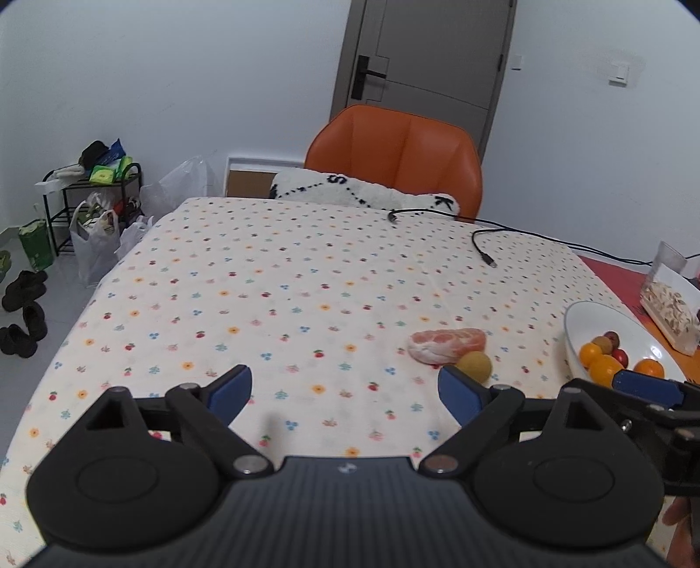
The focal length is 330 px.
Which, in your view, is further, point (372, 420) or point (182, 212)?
point (182, 212)

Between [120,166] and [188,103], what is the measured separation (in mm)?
475

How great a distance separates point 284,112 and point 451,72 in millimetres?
897

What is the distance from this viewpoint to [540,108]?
112.2 centimetres

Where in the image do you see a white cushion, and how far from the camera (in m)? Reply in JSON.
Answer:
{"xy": [363, 192], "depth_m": 0.771}

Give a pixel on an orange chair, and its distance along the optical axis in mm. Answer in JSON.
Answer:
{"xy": [394, 153], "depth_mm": 840}

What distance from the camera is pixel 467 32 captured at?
3.977 ft

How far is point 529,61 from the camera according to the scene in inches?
44.28

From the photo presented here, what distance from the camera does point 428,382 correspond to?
0.730 ft

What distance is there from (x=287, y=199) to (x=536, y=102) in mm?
1296

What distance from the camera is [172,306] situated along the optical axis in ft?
0.787

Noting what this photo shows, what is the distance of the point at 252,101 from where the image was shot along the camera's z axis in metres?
1.352

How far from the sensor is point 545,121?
1.106 m

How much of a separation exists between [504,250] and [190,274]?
0.436 metres

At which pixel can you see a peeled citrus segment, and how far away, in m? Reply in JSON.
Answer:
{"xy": [446, 345], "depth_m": 0.229}

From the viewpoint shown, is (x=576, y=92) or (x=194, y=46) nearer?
(x=576, y=92)

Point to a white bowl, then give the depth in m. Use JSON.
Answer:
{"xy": [582, 319], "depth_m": 0.278}

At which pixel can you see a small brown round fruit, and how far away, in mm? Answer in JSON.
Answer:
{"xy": [476, 366], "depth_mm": 215}

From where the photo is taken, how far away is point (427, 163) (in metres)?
0.818

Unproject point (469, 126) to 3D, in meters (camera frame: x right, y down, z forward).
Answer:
(0.675, -0.913, 1.537)

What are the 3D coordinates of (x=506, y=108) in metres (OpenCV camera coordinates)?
(0.849, -0.977, 1.372)

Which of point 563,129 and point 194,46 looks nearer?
point 563,129
